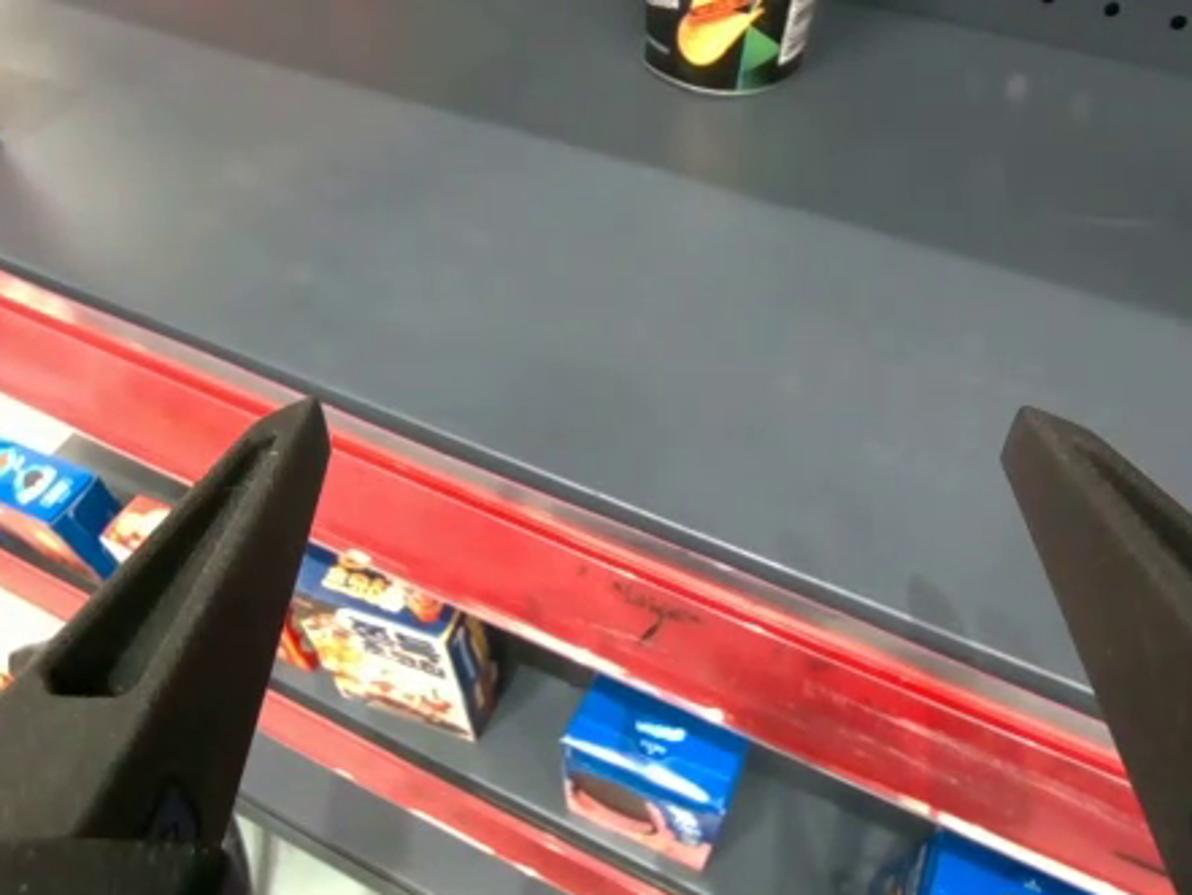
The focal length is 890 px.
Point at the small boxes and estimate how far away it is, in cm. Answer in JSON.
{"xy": [655, 758], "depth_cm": 43.8}
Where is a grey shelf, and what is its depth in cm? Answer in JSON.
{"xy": [833, 296], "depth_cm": 31.9}
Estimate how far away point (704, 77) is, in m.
0.373
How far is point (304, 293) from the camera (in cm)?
31.4
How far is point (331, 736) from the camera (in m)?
0.575
